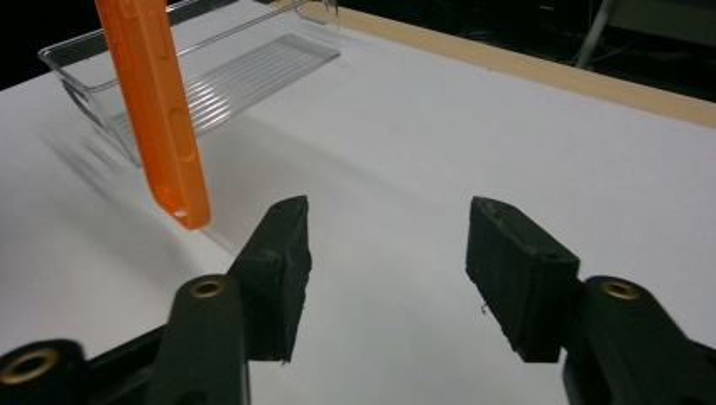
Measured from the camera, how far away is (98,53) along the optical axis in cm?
32.0

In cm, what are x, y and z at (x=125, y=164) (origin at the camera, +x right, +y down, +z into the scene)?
(-19.3, -3.1, 30.4)

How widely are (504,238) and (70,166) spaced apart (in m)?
0.356

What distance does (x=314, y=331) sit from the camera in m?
0.201

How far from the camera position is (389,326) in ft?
0.661

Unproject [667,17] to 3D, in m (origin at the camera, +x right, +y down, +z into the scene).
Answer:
(1.052, -0.624, 1.238)

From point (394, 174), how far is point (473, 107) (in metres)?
0.119

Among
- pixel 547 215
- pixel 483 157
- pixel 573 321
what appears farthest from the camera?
pixel 483 157

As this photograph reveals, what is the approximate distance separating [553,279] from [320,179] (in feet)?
0.743

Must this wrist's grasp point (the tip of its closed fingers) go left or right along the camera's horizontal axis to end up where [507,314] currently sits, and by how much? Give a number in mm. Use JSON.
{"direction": "right", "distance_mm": 23}

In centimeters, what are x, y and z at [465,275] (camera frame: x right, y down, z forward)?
(6.5, 4.5, 22.1)

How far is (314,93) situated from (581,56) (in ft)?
4.844

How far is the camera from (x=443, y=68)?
1.289ft

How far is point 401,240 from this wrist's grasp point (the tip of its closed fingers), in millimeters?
131

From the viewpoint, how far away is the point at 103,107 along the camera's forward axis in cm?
26.0

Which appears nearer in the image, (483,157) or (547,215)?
(547,215)

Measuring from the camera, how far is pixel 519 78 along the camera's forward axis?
1.218 feet

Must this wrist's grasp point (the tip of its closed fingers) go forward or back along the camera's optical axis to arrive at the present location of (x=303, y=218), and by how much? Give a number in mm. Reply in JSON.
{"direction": "back", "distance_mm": 20}

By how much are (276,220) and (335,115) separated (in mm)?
266

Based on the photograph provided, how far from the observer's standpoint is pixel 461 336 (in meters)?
0.196

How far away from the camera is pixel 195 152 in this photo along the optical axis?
6.78 inches

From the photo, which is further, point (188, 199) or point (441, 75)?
point (441, 75)

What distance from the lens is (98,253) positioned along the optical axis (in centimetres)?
24.2

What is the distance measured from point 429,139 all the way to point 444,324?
16.4 centimetres

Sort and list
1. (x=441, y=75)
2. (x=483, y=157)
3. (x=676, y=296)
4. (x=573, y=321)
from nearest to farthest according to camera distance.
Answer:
(x=573, y=321) < (x=676, y=296) < (x=483, y=157) < (x=441, y=75)

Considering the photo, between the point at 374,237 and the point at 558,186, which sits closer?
the point at 374,237

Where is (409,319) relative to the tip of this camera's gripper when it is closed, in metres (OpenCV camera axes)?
(0.020, 0.059, 0.091)
